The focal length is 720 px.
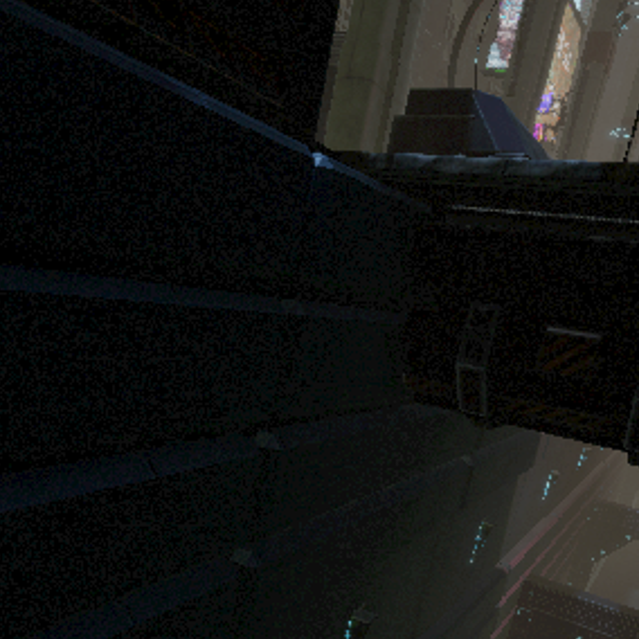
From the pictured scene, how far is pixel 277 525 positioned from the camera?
17.4 feet

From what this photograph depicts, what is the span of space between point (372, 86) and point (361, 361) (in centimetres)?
1037

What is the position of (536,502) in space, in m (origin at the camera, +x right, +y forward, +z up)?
(5.24, 18.26, -4.63)

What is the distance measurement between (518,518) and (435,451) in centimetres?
895

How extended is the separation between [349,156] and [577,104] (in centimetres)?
2937

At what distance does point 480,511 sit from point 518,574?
5.58m

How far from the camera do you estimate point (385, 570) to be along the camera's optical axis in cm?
868

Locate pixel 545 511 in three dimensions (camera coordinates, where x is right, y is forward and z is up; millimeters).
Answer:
(6025, 20143, -5353)

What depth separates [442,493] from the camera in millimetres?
9328

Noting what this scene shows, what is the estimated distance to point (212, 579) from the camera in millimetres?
4648

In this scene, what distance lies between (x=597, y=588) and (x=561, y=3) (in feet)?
77.3

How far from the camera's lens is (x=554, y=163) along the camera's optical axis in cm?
533

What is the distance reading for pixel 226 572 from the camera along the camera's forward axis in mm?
4803

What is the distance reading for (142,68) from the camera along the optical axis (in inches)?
133

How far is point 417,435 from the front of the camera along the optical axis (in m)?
7.87

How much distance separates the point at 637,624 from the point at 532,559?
2667mm

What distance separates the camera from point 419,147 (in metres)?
11.8

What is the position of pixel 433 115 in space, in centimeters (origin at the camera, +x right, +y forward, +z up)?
(152, 1173, 279)
